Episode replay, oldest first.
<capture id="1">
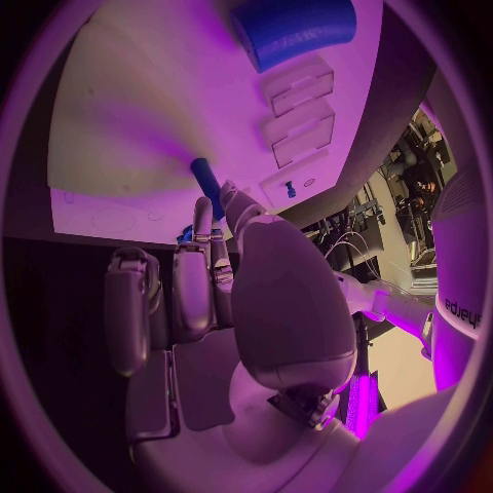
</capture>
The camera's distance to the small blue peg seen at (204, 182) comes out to 12.0 cm.
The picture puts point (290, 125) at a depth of 9.9 cm.
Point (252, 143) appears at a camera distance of 12.7 cm.
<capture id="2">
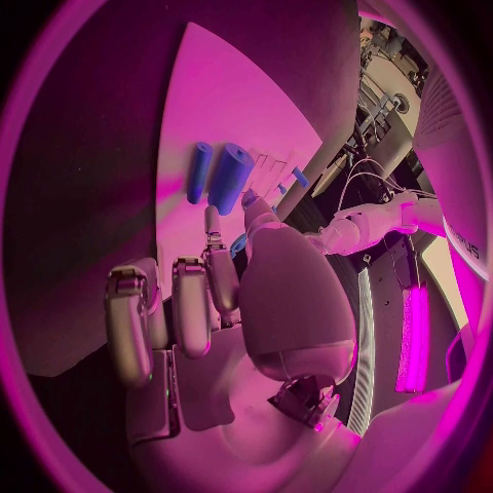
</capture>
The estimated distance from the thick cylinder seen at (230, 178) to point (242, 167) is 1.5 cm.
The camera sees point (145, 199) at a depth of 10.3 cm.
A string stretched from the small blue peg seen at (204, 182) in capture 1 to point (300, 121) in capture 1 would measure 9.7 cm.
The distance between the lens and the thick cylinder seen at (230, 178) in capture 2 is 12.4 cm.
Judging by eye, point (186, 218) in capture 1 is 21.7 cm from the camera.
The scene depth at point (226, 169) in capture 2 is 12.1 cm.
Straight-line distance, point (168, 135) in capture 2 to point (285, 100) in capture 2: 13.3 cm.
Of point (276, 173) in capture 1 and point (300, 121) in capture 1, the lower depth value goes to point (300, 121) in capture 1.
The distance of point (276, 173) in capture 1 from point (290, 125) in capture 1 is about 8.7 cm.
